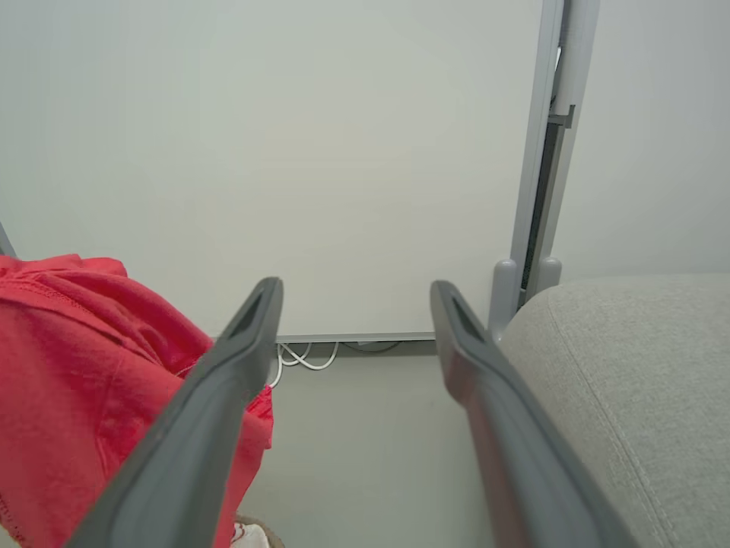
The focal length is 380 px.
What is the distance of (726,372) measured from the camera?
266mm

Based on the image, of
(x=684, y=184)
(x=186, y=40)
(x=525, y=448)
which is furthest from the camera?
(x=684, y=184)

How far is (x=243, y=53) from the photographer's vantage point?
554 mm

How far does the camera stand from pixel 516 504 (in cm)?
5.6

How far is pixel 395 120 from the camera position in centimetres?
59.6

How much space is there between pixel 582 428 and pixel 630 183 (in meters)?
0.532

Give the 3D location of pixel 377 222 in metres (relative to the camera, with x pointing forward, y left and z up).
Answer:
(0.682, -0.021, 0.094)

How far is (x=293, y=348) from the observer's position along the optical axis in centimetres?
89.4

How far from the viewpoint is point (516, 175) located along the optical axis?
24.95 inches

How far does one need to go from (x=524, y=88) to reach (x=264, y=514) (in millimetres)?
765

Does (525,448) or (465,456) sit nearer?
(525,448)

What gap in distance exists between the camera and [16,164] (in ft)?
2.105

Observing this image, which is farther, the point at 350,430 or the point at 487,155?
the point at 350,430

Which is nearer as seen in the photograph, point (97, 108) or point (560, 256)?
point (97, 108)

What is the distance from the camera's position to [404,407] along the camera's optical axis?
734 millimetres

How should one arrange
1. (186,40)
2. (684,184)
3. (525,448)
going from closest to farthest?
(525,448) → (186,40) → (684,184)

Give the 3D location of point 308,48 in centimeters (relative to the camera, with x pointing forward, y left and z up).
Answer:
(54.9, 8.6, 33.8)

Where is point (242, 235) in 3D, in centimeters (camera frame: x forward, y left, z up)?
(70.1, 23.3, 7.3)

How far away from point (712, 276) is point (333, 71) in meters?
0.563

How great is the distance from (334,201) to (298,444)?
44.3cm

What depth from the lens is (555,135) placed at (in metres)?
0.602

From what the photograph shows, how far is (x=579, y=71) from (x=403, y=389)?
0.638 metres

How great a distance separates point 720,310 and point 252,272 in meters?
0.684
